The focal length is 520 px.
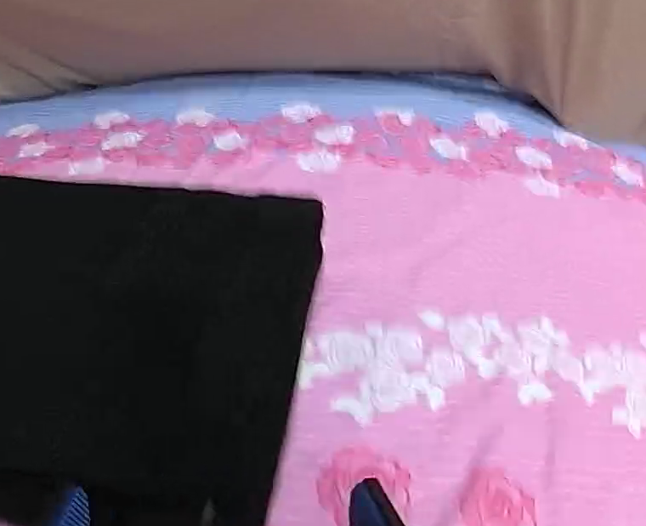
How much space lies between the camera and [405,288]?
292mm

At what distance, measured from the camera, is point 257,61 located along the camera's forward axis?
52.5cm

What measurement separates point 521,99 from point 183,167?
1.269ft

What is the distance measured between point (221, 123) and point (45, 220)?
10.16 inches

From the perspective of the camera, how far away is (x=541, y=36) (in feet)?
1.510

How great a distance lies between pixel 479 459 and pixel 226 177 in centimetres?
27.5

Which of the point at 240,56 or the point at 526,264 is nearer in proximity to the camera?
the point at 526,264

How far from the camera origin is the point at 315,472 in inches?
7.73

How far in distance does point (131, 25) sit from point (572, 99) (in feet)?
1.476

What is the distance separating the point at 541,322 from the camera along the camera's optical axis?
27.9 centimetres

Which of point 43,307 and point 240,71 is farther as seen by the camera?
point 240,71

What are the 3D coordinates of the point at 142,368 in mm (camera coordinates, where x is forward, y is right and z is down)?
(177, -64, 37)

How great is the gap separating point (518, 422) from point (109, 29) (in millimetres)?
499

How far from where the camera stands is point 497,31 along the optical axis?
0.477 metres

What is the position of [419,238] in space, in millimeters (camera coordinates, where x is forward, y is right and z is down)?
(337, 63, -17)

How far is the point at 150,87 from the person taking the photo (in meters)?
0.555

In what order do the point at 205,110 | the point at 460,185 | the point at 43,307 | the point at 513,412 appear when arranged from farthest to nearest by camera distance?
the point at 205,110 → the point at 460,185 → the point at 513,412 → the point at 43,307

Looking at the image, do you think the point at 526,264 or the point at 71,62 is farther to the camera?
the point at 71,62

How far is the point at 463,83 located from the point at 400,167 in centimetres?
20.6

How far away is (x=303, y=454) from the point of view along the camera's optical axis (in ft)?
0.665

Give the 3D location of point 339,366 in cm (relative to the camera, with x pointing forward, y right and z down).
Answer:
(24.4, 0.8, 4.8)

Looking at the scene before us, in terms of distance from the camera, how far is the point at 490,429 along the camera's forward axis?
216mm

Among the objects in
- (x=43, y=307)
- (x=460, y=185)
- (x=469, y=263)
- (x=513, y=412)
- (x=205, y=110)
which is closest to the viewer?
(x=43, y=307)
